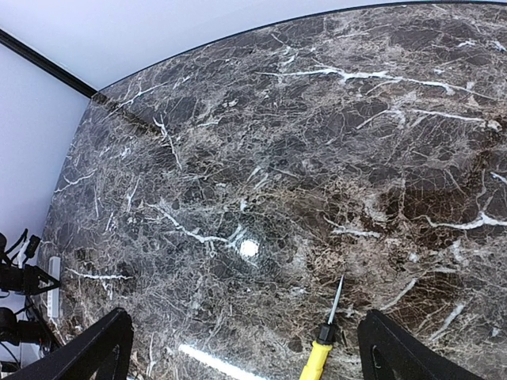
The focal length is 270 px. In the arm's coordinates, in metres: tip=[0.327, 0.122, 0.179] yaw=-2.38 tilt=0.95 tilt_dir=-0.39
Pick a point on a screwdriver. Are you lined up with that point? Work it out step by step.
Screwdriver: pixel (319, 344)
Going straight down, the gripper lands at: (335, 307)
Gap right in the picture ~ -0.015 m
Gap up in the picture ~ -0.034 m
Picture right, in the arm's axes = (cos(yaw), sin(yaw)) = (cos(-2.38), sin(-2.38)) = (-0.724, -0.690)
Picture up, in the arm's axes = (-sin(yaw), cos(yaw)) = (0.690, -0.724)
Move = gap right * picture right + gap up * picture up = -0.015 * (-0.724, -0.690) + (-0.034) * (0.690, -0.724) = (-0.013, 0.035) m
Target = tip + move = (0.327, 0.122) + (-0.013, 0.035) = (0.314, 0.157) m
Length of the move = sqrt((-0.013)**2 + 0.035**2) = 0.037 m
Lined up (within 0.02 m)? 0.037 >= 0.02, so no
